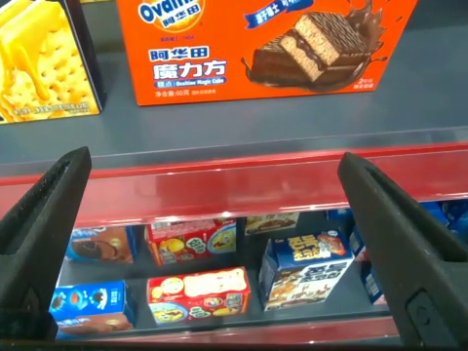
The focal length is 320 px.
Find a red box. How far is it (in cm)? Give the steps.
Location: (205, 293)
Opposite edges: (148, 302), (250, 289)
Span in pixels = √((250 - 148)² + (302 - 289)²) = 103 px
Physical span ≈ 14.1 cm
Depth = focal length · physical span / span in pixels = 320 · 14.1 / 103 = 43.8 cm
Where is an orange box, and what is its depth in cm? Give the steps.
Location: (215, 50)
Opposite edges: (127, 52), (392, 52)
Span in pixels = 392 - 127 = 265 px
Physical span ≈ 17.0 cm
Depth = focal length · physical span / span in pixels = 320 · 17.0 / 265 = 20.5 cm
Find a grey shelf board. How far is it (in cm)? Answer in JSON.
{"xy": [430, 106], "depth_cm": 21.9}
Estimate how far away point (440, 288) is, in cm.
7.5
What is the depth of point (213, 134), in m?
0.206
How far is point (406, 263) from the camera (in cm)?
8.7
